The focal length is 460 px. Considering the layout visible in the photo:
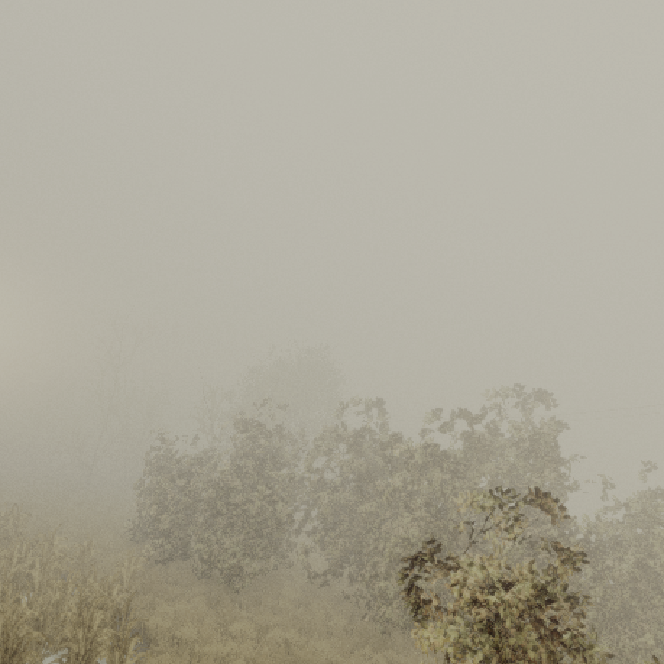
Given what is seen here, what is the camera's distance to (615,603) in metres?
11.9

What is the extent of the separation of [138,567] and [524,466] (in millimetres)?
11612

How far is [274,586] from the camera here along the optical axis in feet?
51.5

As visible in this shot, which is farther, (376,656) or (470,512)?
(470,512)

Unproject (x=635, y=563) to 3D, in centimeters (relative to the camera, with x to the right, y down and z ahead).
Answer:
(764, 592, 1265)

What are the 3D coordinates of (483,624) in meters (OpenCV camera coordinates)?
(1.54, 3.04, 5.04)

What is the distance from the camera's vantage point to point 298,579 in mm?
17464

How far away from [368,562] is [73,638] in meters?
9.18

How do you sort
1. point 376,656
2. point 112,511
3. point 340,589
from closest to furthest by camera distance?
point 376,656, point 340,589, point 112,511

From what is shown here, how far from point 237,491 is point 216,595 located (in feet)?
11.1

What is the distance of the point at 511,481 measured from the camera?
47.6 ft

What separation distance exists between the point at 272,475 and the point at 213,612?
169 inches

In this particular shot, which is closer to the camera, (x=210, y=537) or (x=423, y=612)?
(x=423, y=612)

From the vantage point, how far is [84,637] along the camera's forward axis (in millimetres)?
8336

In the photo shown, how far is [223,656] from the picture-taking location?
33.8 ft

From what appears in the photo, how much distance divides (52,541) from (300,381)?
83.0ft

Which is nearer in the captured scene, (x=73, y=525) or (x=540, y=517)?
(x=540, y=517)

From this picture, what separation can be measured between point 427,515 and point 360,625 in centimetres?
427

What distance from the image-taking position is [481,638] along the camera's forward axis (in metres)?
5.08

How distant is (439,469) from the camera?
540 inches

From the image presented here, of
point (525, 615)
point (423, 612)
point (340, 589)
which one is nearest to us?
point (525, 615)

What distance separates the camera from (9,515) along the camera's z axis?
16098 millimetres
